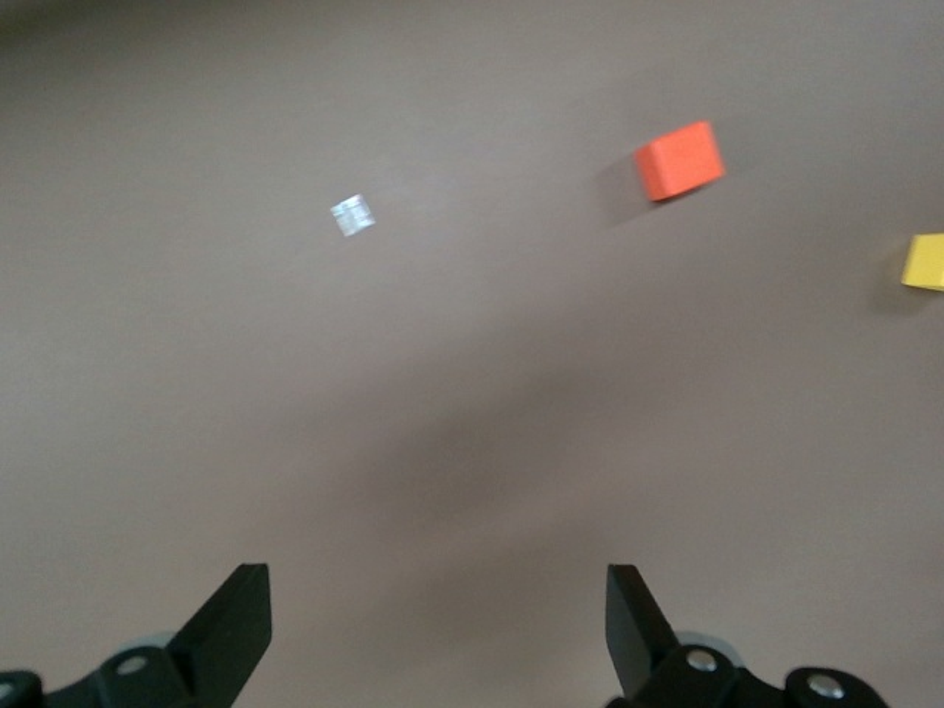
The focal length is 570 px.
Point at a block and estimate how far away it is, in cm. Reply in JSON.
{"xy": [680, 161], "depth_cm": 48.2}
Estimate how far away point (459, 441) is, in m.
0.564
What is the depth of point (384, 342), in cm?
54.1
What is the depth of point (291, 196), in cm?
51.1
